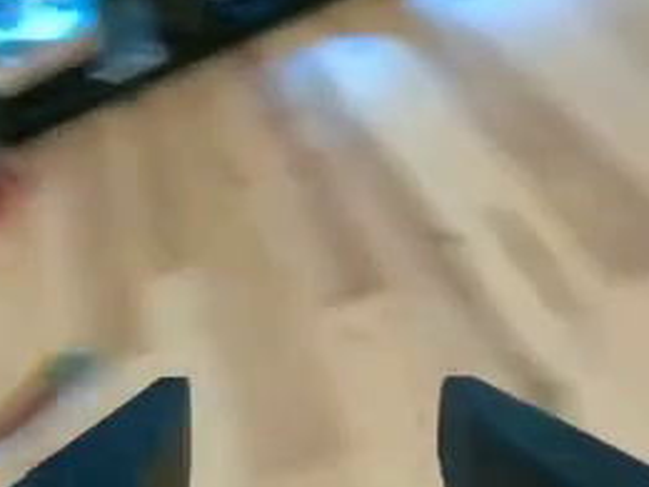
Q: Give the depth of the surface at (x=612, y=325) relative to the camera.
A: The camera is 36 centimeters from the surface at (x=612, y=325).
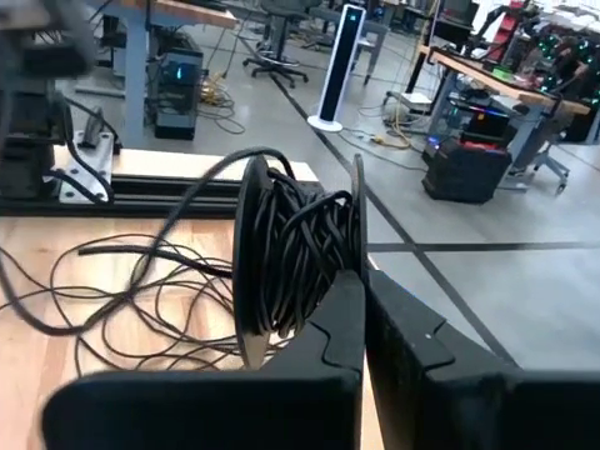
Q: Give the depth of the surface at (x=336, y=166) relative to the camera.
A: The camera is 276 centimeters from the surface at (x=336, y=166).
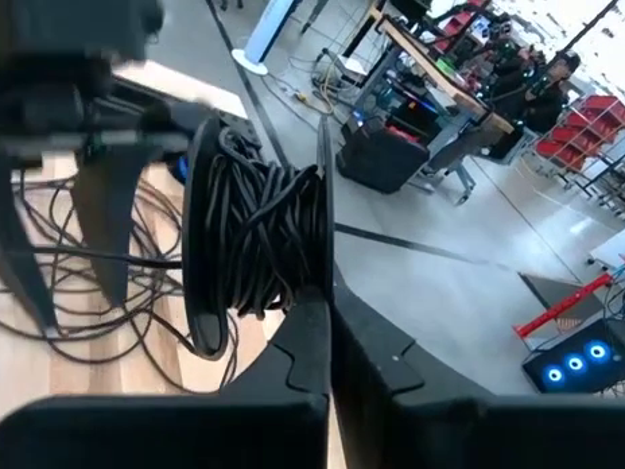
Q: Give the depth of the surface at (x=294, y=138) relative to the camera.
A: The camera is 277 centimeters from the surface at (x=294, y=138).
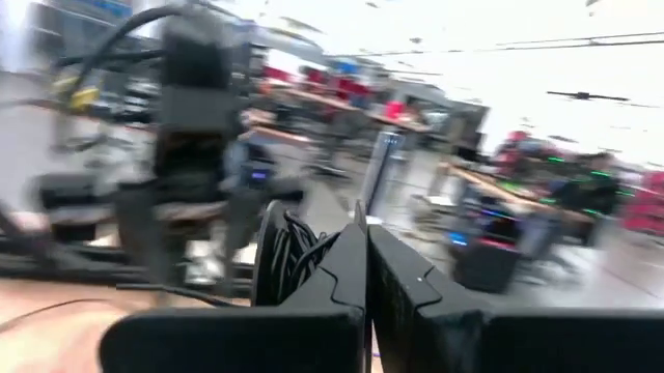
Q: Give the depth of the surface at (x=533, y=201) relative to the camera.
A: The camera is 283 centimeters from the surface at (x=533, y=201).
